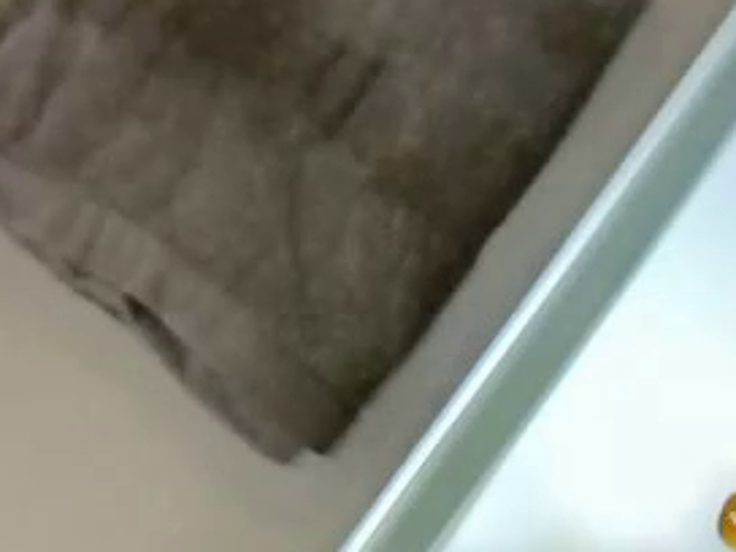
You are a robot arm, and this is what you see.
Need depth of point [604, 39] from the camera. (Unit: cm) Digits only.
25.0
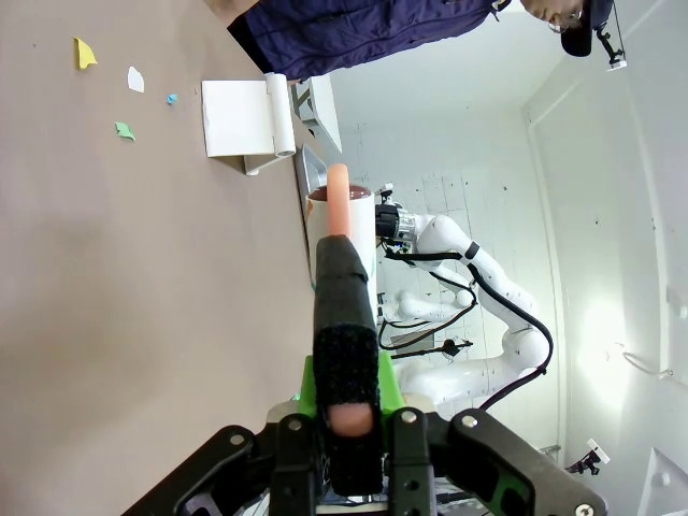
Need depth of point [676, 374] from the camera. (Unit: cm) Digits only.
188.8
